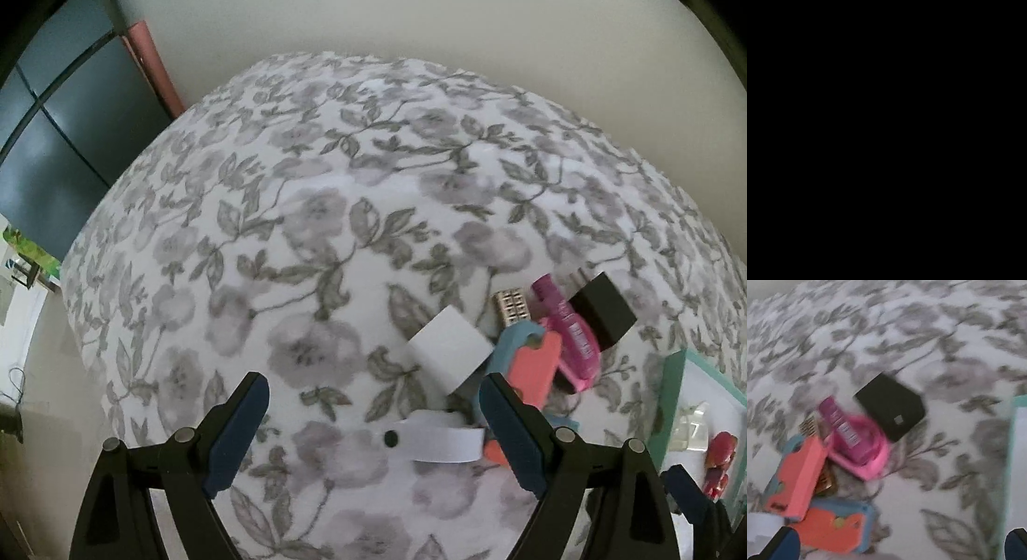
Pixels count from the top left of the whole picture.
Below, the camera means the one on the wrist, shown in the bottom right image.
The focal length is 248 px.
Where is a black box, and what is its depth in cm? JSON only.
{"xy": [891, 411], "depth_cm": 19.6}
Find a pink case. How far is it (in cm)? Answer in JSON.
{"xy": [858, 441], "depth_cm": 19.6}
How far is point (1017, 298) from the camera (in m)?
0.257
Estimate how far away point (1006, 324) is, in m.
0.240
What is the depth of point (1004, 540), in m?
0.158
